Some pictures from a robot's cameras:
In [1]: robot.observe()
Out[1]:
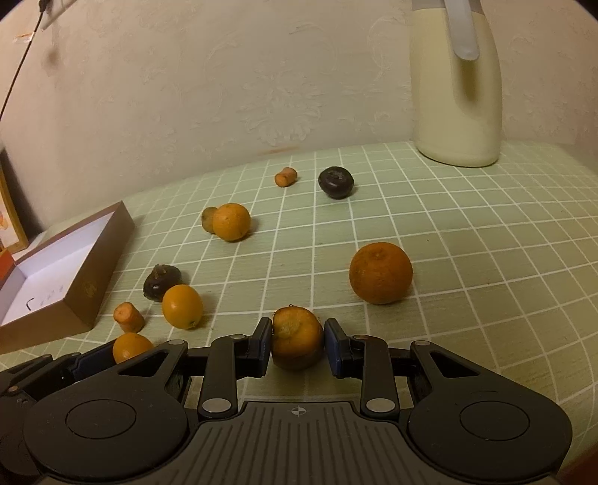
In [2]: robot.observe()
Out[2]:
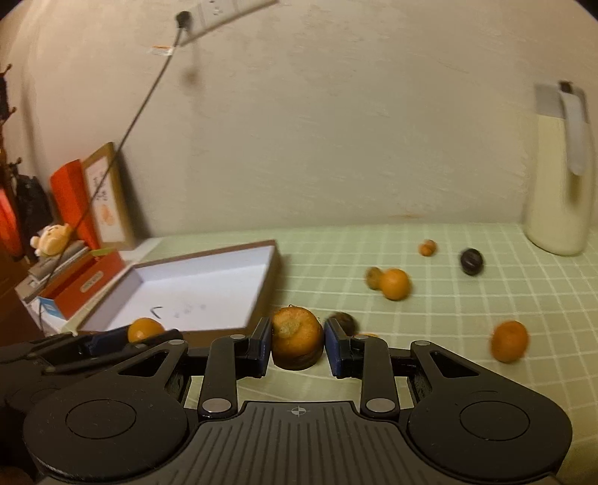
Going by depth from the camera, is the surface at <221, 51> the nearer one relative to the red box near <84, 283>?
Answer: Yes.
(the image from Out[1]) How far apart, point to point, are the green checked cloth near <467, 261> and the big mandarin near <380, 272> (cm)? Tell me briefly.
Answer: About 9.0 cm apart.
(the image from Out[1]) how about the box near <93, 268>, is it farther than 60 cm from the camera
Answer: No.
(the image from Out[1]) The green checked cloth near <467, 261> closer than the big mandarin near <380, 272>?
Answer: No.
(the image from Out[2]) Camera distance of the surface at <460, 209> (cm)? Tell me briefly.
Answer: 47.2 cm or so.
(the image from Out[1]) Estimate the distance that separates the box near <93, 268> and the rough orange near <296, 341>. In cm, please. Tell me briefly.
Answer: Roughly 26.0 cm.
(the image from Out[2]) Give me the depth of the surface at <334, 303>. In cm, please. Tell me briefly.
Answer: It's roughly 36.2 cm from the lens.
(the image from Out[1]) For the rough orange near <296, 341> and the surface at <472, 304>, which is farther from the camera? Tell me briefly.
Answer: The surface at <472, 304> is farther.
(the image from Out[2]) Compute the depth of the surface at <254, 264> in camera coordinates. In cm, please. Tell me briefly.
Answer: It's 48.5 cm away.
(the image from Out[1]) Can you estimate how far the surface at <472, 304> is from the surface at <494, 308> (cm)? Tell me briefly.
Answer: About 1.7 cm, straight-line.
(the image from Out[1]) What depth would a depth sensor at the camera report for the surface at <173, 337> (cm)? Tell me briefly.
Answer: Maybe 20.0 cm.
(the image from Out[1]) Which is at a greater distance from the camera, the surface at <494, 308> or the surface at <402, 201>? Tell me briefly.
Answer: The surface at <402, 201> is further away.
